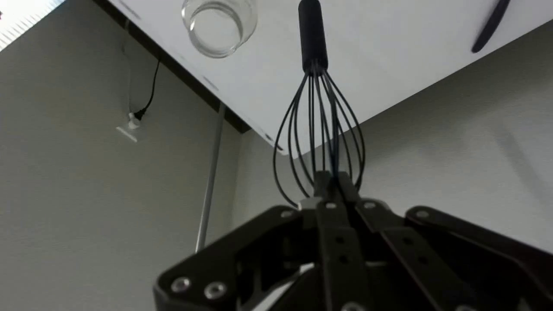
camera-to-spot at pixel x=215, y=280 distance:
8.8 cm
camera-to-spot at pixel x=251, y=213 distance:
105.7 cm
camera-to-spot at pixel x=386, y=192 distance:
78.3 cm
